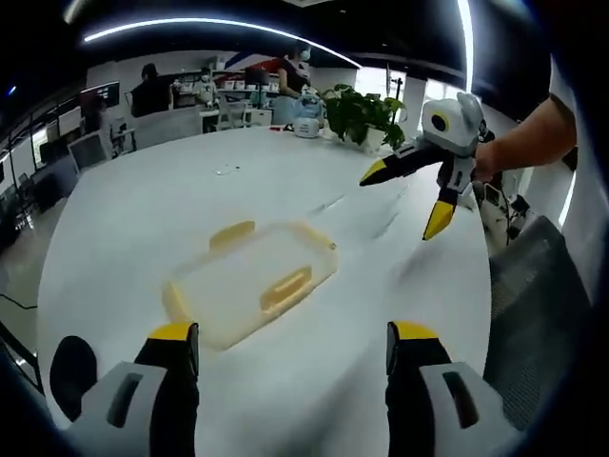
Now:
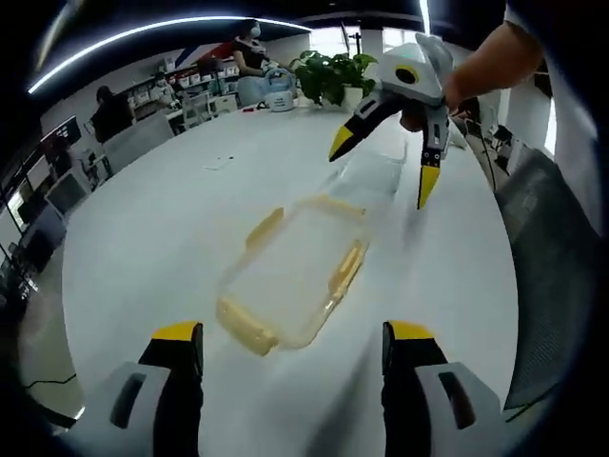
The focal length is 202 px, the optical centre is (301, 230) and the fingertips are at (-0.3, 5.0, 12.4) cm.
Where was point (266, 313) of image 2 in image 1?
[200, 308]
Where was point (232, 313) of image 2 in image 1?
[172, 295]
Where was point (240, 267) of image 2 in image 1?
[201, 262]
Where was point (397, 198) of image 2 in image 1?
[377, 243]
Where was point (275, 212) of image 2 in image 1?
[243, 224]
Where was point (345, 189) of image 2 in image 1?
[326, 223]
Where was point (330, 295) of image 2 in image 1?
[261, 311]
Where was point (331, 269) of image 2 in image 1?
[267, 287]
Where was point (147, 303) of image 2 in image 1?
[114, 268]
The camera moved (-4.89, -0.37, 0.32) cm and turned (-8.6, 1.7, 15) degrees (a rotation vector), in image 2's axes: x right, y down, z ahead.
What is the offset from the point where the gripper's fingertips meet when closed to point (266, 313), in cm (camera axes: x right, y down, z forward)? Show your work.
Match in image 1: (200, 308)
Lens distortion: too large to triangulate
Estimated depth ≈ 17.4 cm
Right of the camera ≈ -3.3 cm
Down from the camera ≈ 7.7 cm
Offset = (right, down, depth) − fingertips = (-3.3, 7.7, 17.4) − (-0.3, 5.0, 12.4) = (-3.0, 2.7, 5.0) cm
Between the fingers? no
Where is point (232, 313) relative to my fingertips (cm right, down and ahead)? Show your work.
Match in image 1: (172, 295)
Lens distortion: too large to triangulate
Estimated depth ≈ 16.8 cm
Right of the camera ≈ -6.3 cm
Down from the camera ≈ 7.7 cm
Offset = (right, down, depth) − fingertips = (-6.3, 7.7, 16.8) − (-0.3, 5.0, 12.4) = (-6.0, 2.7, 4.4) cm
Between the fingers? no
